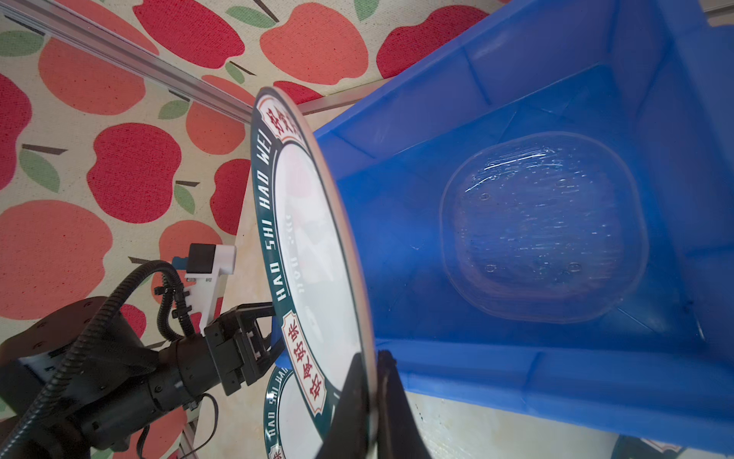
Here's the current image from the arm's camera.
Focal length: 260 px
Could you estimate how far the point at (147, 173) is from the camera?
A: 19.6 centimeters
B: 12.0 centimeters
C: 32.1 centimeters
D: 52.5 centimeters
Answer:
D
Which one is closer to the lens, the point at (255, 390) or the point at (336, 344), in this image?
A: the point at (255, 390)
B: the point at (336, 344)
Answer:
B
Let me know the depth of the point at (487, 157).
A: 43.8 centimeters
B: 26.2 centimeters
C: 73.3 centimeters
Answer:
B
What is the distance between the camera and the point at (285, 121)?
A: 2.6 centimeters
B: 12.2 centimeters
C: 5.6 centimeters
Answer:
B
